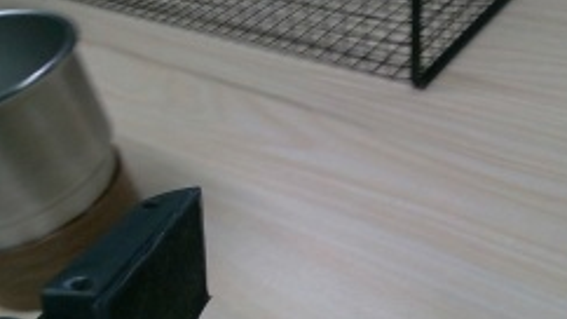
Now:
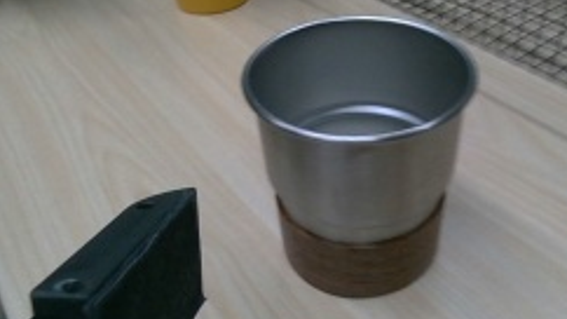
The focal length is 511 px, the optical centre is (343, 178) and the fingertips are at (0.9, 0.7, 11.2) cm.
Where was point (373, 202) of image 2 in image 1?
[20, 185]
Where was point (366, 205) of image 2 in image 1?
[14, 190]
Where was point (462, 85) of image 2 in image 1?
[60, 43]
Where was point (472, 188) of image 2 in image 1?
[194, 169]
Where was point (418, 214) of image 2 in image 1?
[84, 184]
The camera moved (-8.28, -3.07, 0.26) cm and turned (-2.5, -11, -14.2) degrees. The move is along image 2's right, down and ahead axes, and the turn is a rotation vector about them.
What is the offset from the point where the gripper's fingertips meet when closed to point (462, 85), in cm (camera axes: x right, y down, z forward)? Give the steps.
In image 1: (60, 43)
Lens distortion: small
With the camera's turn undone = (60, 43) rotated by (2.5, 11, 14.2) degrees = (214, -20)
Shift in x = 214 - 462 = -248 px
Pixels from centre = 214 - 343 = -129 px
Depth = (focal length * move right - pixels from centre * move ahead) / shift = (511 * (-8.28) - (-129) * 0.26) / (-248) = (-4231.08 - (-33.54)) / (-248) = -4197.54 / (-248) = 16.9 cm
Right of the camera = (x - centre x) * depth / focal length = (462 - 343) * 16.9 / 511 = 3.9 cm
Down from the camera = (y - centre y) * depth / focal length = (85 - 178) * 16.9 / 511 = -3.1 cm
Offset = (right, down, depth) - fingertips = (3.9, -3.1, 16.9) - (0.9, 0.7, 11.2) = (3.0, -3.8, 5.7) cm
Between the fingers? no
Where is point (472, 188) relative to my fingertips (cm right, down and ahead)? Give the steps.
In image 1: (194, 169)
Lens distortion: small
With the camera's turn undone = (194, 169) rotated by (2.5, 11, 14.2) degrees = (304, 124)
Shift in x = 304 - 472 = -168 px
Pixels from centre = 304 - 343 = -39 px
Depth = (focal length * move right - pixels from centre * move ahead) / shift = (511 * (-8.28) - (-39) * 0.26) / (-168) = (-4231.08 - (-10.14)) / (-168) = -4220.94 / (-168) = 25.1 cm
Right of the camera = (x - centre x) * depth / focal length = (472 - 343) * 25.1 / 511 = 6.3 cm
Down from the camera = (y - centre y) * depth / focal length = (188 - 178) * 25.1 / 511 = 0.5 cm
Offset = (right, down, depth) - fingertips = (6.3, 0.5, 25.1) - (0.9, 0.7, 11.2) = (5.4, -0.2, 13.9) cm
Between the fingers? no
